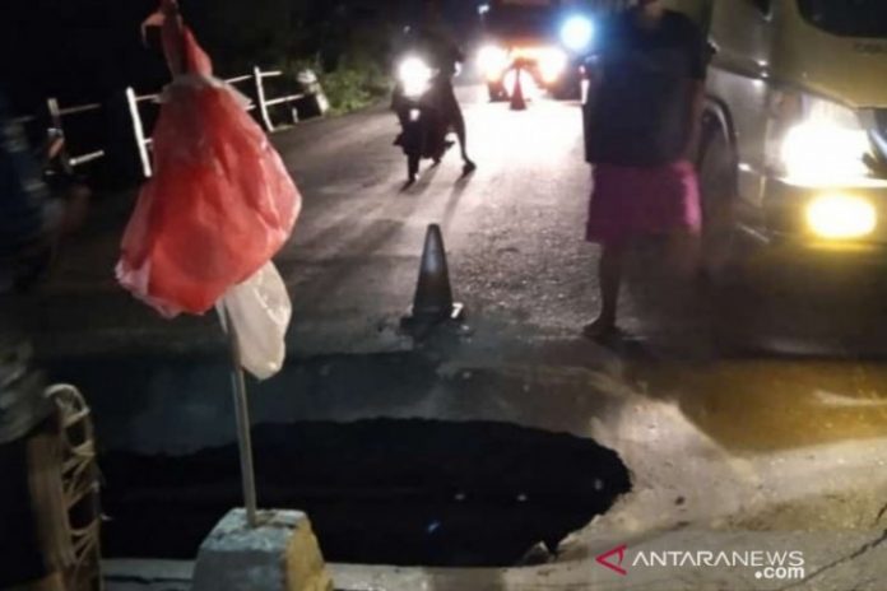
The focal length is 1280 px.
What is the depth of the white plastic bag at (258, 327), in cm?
391.8
